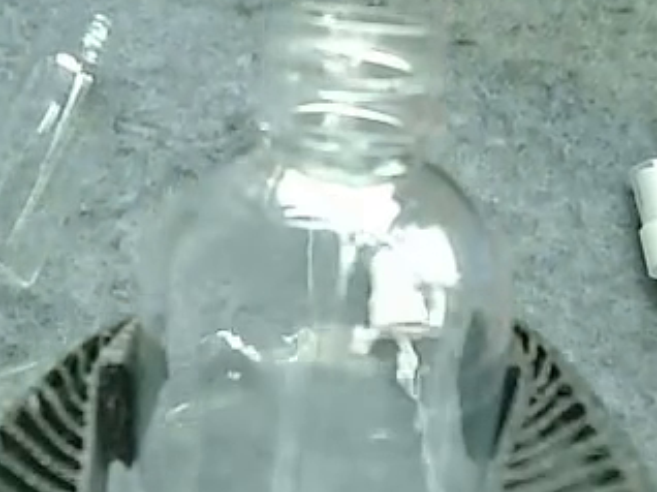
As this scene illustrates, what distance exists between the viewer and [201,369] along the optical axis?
0.129m

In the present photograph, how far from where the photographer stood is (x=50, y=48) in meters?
0.391

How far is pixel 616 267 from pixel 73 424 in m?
0.274

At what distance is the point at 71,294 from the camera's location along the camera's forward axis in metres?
0.356

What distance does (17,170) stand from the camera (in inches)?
14.68

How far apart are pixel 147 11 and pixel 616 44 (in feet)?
0.656

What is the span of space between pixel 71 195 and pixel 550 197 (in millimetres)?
189

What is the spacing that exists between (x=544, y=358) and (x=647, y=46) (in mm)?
288

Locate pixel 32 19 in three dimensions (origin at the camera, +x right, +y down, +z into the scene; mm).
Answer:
(-130, -99, 396)

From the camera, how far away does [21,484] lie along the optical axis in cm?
11.0

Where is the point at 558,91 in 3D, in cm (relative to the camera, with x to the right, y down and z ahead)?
(9.4, -6.3, 38.1)

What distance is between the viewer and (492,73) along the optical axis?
0.384m

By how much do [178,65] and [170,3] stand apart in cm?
3.2

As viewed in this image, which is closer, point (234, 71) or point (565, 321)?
point (565, 321)

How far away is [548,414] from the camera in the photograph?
4.97 inches

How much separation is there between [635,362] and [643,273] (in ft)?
0.112

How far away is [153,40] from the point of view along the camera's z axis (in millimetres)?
392

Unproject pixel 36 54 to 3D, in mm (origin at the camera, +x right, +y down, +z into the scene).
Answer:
(-126, -82, 391)

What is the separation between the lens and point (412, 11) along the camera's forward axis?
39.5 centimetres
